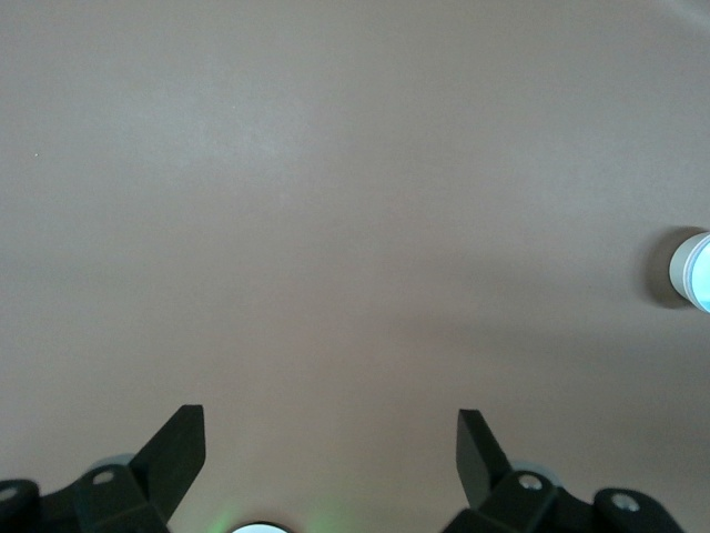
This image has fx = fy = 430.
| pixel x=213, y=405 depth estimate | 66 centimeters |
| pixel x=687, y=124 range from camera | 58 centimeters |
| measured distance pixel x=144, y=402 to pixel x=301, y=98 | 51 centimeters |
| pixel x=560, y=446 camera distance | 66 centimeters |
